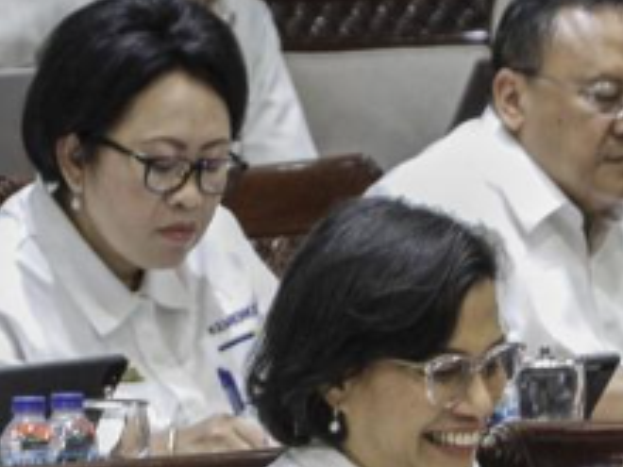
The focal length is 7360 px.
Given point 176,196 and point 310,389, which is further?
point 176,196

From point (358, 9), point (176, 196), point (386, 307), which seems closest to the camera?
point (386, 307)

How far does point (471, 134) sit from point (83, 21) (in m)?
1.34

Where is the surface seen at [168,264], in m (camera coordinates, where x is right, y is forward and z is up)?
(-0.20, 10.26, -0.04)

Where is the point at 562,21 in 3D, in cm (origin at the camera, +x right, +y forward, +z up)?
(39, 1136, 33)

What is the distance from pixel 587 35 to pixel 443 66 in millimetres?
3196

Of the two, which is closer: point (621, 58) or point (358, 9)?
point (621, 58)

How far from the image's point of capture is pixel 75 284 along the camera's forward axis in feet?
33.6

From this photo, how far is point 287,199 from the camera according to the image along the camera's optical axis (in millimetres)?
11715

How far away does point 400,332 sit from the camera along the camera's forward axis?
7.41 metres

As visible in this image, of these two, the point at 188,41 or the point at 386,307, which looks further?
the point at 188,41

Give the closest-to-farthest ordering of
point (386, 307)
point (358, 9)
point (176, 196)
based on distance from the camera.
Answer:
point (386, 307) < point (176, 196) < point (358, 9)

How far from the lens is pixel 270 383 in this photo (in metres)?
7.55

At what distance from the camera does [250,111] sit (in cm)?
1383

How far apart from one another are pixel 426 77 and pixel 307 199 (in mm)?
2811

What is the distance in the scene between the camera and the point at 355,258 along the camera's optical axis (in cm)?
746

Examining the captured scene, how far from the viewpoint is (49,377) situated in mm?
9005

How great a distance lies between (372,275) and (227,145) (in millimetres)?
2770

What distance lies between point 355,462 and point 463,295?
8.8 inches

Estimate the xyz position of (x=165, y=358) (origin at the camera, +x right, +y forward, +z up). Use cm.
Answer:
(-21, 1045, -18)

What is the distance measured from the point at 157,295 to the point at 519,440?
242 centimetres

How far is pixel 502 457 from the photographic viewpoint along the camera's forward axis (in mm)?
8003

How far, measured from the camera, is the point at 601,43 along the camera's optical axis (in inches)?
445
